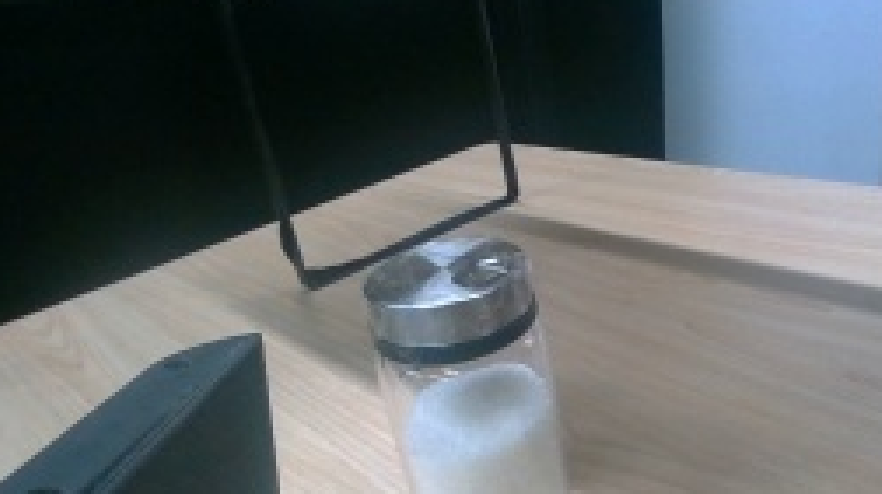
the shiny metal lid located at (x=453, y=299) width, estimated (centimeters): 6
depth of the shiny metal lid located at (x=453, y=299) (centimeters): 27
